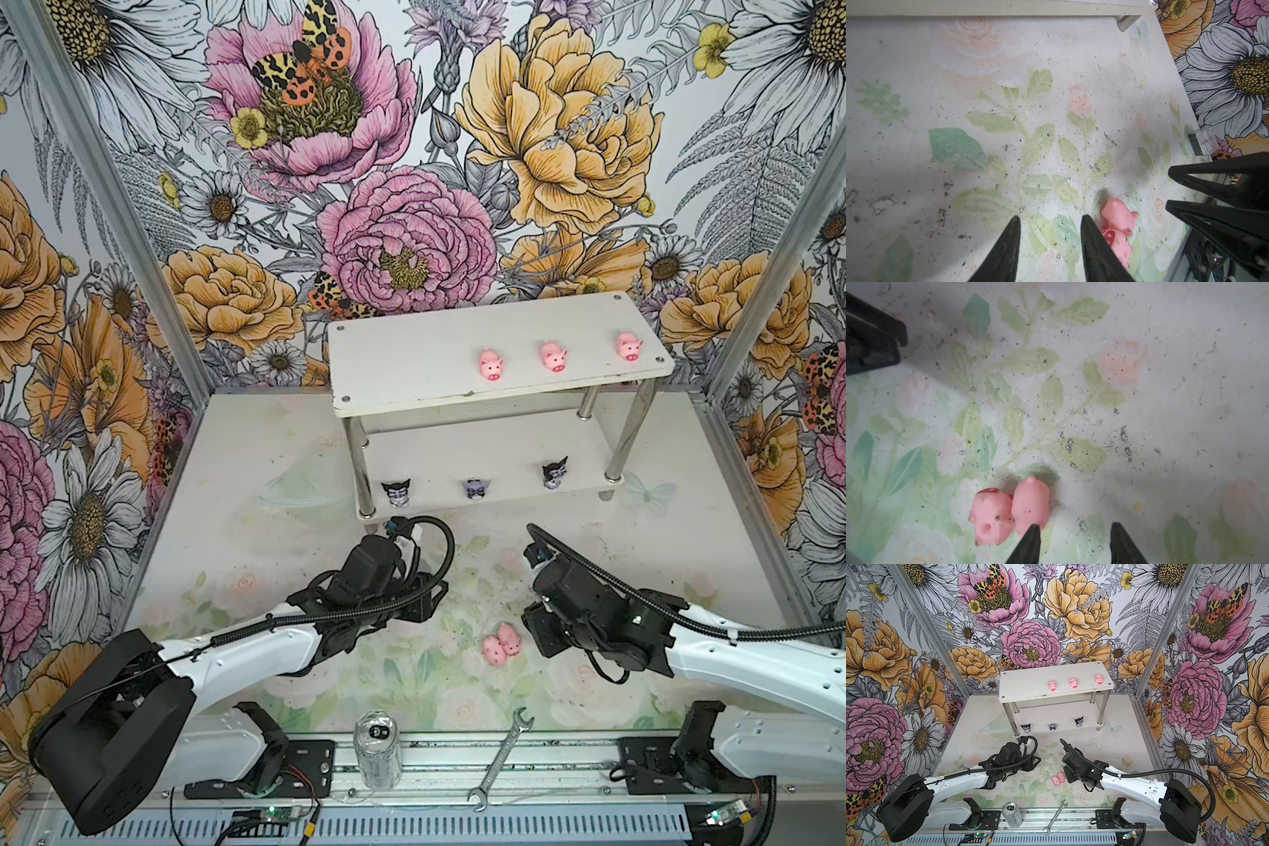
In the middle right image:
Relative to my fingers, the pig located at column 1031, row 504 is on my left.
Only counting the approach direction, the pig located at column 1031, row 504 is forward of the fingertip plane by 0.04 m.
